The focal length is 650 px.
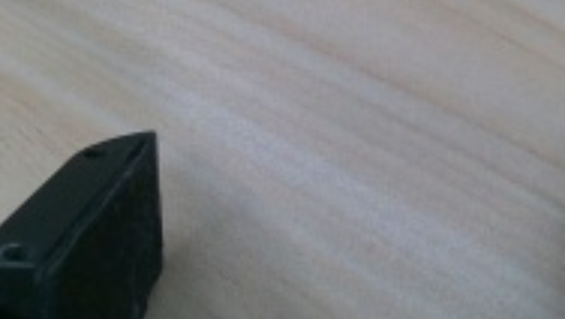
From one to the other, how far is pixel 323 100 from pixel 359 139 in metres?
0.010

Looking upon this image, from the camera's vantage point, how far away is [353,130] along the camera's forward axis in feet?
0.384

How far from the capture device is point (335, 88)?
4.77 inches

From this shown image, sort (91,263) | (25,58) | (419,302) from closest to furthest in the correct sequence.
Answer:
(91,263), (419,302), (25,58)

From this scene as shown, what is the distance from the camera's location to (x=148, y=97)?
0.123 m

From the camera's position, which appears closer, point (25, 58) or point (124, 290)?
point (124, 290)

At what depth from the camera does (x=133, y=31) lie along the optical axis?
130mm

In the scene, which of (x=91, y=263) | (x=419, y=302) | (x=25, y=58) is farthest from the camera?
(x=25, y=58)

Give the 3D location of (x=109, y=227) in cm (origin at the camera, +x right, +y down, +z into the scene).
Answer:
(-1.9, 0.8, 7.5)

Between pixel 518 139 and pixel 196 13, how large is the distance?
6.7 cm

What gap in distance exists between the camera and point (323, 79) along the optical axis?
12.2 cm

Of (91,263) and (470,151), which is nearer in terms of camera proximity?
(91,263)

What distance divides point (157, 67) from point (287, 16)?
0.027 metres

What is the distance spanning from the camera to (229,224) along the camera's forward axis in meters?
0.111

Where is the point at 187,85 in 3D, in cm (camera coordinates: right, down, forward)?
(-1.8, -1.4, 12.3)

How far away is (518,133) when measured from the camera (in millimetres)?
115

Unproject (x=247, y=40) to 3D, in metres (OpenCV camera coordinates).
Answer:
(-0.007, -0.023, 0.127)

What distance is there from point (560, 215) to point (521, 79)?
0.089 feet

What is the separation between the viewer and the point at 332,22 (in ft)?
0.419

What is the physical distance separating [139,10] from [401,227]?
0.222ft

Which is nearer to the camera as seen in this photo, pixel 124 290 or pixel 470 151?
pixel 124 290

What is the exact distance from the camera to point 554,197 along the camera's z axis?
0.358 feet

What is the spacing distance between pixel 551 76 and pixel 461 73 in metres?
0.017
